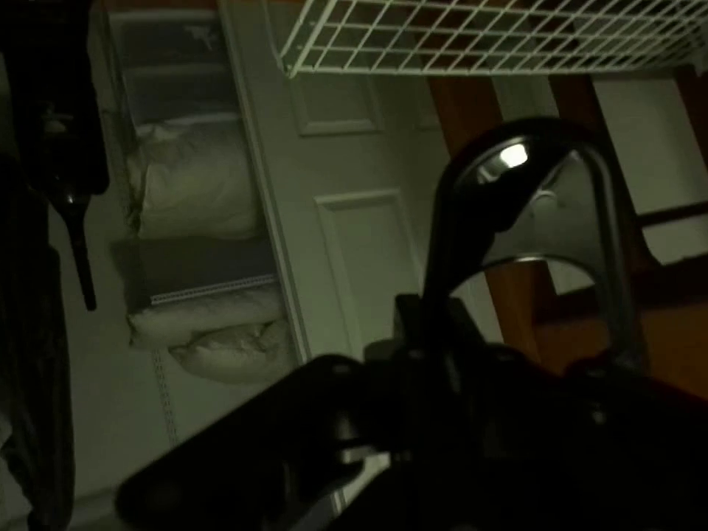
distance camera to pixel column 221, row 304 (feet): 5.2
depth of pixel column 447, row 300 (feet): 0.5
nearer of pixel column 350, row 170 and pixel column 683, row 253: pixel column 683, row 253
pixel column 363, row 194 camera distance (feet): 5.1
